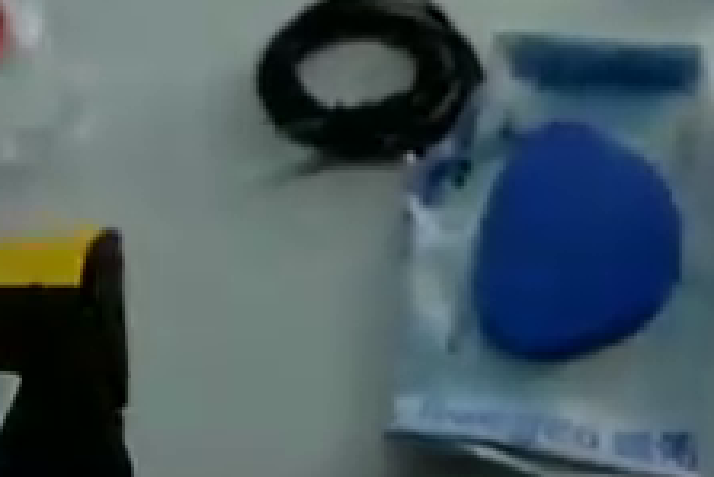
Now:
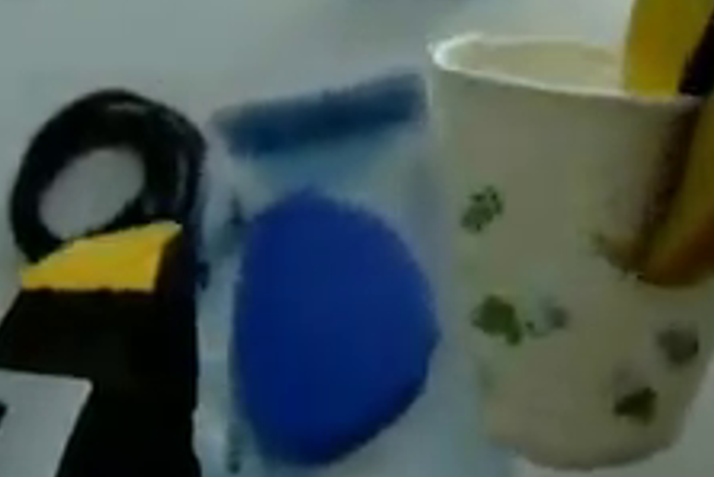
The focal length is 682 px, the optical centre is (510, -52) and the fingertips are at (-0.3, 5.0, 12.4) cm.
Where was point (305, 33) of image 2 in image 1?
out of view
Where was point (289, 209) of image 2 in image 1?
[558, 136]
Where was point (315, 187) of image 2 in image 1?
[588, 123]
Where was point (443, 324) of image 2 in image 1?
[685, 268]
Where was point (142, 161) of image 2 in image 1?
[414, 62]
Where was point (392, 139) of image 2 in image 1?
[664, 101]
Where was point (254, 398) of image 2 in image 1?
[488, 290]
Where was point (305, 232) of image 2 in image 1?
[570, 158]
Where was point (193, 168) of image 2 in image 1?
[466, 80]
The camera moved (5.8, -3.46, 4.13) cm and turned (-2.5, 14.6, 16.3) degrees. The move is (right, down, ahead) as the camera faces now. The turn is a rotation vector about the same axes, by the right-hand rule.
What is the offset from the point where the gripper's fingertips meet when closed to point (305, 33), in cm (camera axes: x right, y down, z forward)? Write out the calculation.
In image 1: out of view, so can't triangulate
Depth ≈ 36.2 cm
Right of the camera ≈ -11.3 cm
Down from the camera ≈ 4.7 cm
Offset = (right, down, depth) - fingertips = (-11.3, 4.7, 36.2) - (-0.3, 5.0, 12.4) = (-11.0, -0.3, 23.8) cm
Would closing now pinch that exact spot? no
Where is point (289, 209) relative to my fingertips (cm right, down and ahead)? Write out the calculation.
In image 1: (558, 136)
Lens distortion: too large to triangulate
Depth ≈ 25.1 cm
Right of the camera ≈ -8.9 cm
Down from the camera ≈ 10.6 cm
Offset = (right, down, depth) - fingertips = (-8.9, 10.6, 25.1) - (-0.3, 5.0, 12.4) = (-8.6, 5.6, 12.7) cm
Would closing now pinch that exact spot? no
